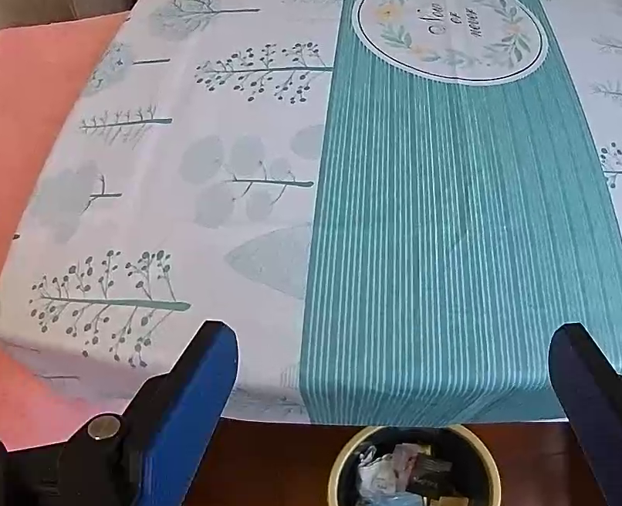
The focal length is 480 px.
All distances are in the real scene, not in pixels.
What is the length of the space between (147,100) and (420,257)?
11.01 inches

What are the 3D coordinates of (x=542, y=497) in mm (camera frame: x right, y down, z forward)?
(433, 504, 774)

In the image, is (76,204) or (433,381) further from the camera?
(76,204)

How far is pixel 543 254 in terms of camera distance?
0.991 feet

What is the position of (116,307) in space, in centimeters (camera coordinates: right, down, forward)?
(-13.5, 3.9, 30.6)

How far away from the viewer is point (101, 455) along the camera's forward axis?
0.075 metres

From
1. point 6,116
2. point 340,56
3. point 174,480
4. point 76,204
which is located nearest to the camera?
point 174,480

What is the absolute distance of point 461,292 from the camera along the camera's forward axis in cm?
29.5

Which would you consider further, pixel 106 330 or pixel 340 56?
pixel 340 56

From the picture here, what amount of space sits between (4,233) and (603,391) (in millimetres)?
620

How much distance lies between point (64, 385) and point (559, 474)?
2.911 ft

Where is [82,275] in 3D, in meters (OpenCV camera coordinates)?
(-0.168, 0.019, 0.318)

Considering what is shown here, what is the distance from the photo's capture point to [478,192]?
33.0cm

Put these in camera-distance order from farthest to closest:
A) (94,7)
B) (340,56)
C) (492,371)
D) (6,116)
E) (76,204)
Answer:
(94,7) → (6,116) → (340,56) → (76,204) → (492,371)

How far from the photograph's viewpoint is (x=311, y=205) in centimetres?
33.4

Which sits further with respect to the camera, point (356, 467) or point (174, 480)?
point (356, 467)

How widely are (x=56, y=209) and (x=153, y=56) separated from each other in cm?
18.7

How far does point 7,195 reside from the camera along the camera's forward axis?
0.533m

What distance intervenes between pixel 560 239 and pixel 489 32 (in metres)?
0.248

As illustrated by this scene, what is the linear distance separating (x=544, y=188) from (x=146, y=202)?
304 millimetres

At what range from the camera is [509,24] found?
0.430 meters

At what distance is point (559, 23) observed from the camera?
1.417ft

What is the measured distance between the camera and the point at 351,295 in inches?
11.79
